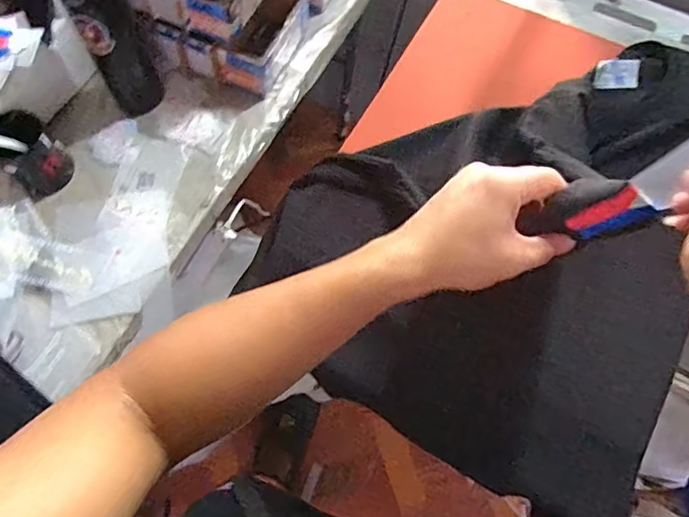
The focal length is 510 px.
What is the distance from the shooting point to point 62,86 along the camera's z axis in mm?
756

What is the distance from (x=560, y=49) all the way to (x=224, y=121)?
1.598 ft

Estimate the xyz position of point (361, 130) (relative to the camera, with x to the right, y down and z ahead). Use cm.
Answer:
(1.9, -15.8, 62.9)

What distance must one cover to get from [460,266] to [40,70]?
2.260 ft

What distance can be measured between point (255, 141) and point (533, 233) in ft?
1.71

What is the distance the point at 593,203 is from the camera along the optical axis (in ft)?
1.20

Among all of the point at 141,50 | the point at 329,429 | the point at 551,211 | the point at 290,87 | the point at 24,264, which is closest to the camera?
the point at 551,211

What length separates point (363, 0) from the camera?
926 millimetres

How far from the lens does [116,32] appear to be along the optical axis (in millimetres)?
694

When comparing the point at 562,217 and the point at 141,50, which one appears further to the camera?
the point at 141,50

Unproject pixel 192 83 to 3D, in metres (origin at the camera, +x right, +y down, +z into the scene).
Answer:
(-0.245, -0.279, 0.783)

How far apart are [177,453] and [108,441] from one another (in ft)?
0.22

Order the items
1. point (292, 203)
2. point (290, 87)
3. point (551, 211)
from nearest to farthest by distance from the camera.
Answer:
point (551, 211)
point (292, 203)
point (290, 87)

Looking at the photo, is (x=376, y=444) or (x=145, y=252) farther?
(x=376, y=444)

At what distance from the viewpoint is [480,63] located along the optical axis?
0.69 m

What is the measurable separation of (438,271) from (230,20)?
535mm

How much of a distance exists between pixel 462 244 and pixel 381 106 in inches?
13.72

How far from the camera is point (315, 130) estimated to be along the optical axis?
1366 millimetres

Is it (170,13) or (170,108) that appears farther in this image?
(170,108)

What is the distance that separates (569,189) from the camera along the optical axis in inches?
14.38

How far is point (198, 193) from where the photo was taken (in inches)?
28.98

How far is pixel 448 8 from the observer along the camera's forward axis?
0.72 m

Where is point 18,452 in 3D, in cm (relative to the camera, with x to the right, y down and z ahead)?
(-18.0, 10.7, 26.5)
